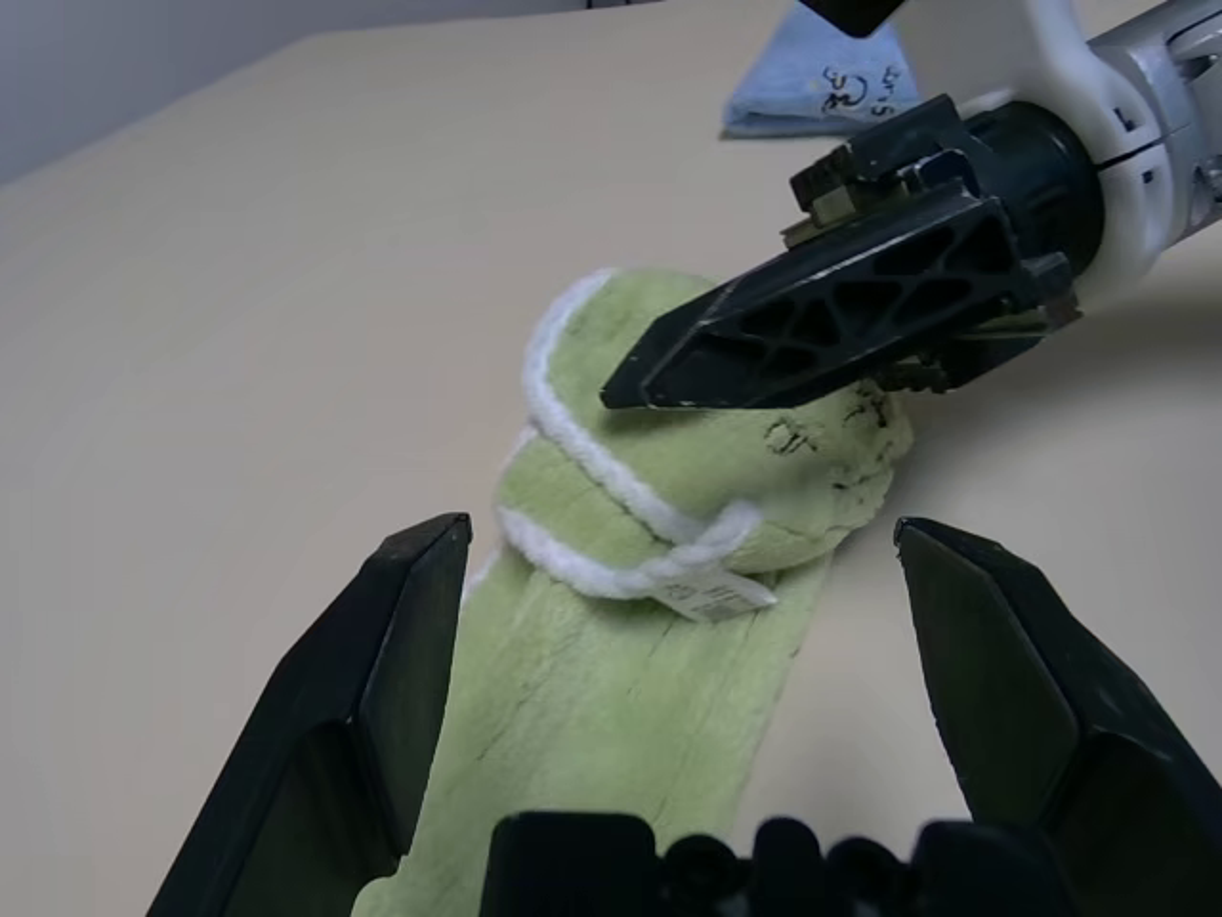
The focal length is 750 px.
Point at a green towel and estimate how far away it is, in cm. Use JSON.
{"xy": [600, 702], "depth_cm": 21.6}
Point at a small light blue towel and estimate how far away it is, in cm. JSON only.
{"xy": [821, 81], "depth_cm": 45.3}
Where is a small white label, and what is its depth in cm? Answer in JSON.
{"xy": [711, 597], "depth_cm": 22.3}
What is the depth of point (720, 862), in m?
0.061
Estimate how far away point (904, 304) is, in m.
0.163
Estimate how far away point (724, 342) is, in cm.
16.4
